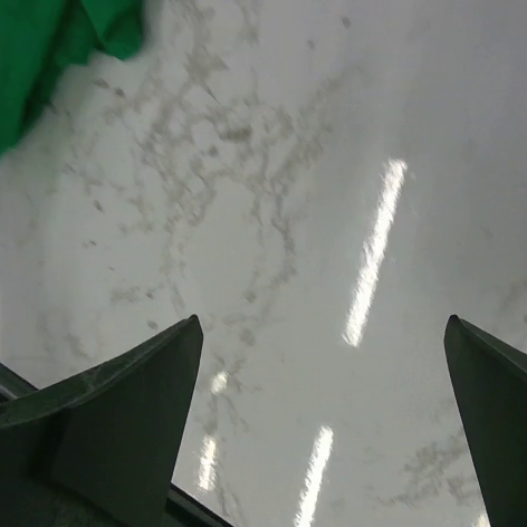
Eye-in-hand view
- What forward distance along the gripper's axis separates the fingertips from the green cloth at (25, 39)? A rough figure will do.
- I'd say 9 inches.
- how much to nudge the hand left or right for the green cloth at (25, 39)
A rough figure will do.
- 8 inches left, more or less.
